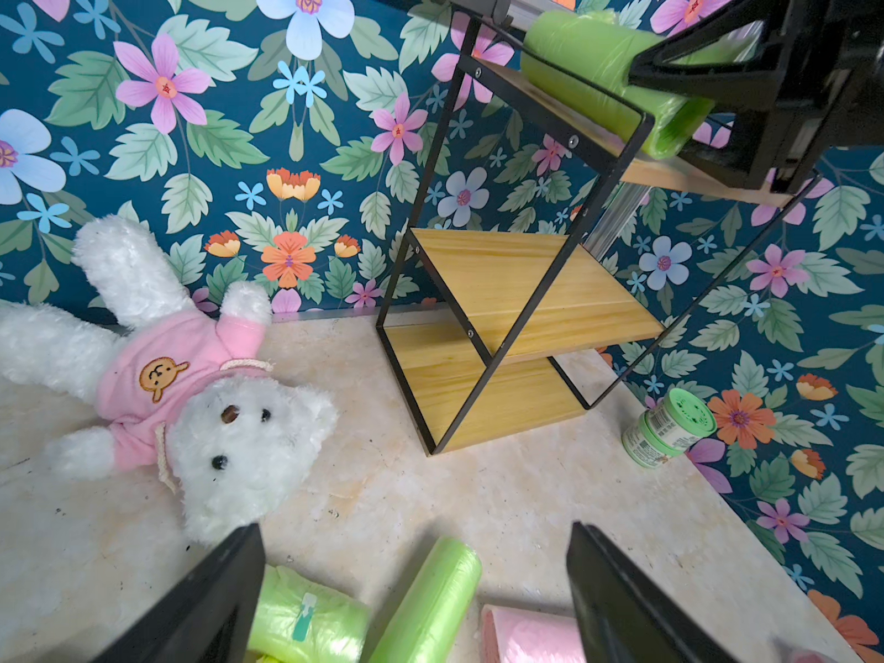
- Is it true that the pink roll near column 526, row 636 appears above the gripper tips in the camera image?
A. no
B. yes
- A
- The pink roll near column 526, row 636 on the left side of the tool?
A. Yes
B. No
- B
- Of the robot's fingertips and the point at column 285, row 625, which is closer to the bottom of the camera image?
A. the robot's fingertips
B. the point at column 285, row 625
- B
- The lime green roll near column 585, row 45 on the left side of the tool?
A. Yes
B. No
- B
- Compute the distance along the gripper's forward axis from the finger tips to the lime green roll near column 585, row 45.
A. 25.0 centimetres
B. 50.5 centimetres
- A
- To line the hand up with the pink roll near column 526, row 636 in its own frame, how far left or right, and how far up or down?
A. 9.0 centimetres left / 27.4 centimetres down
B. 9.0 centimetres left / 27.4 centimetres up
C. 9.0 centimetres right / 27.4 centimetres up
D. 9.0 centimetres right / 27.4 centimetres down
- D
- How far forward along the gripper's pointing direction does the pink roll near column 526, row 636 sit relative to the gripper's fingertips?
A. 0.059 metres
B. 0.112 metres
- B
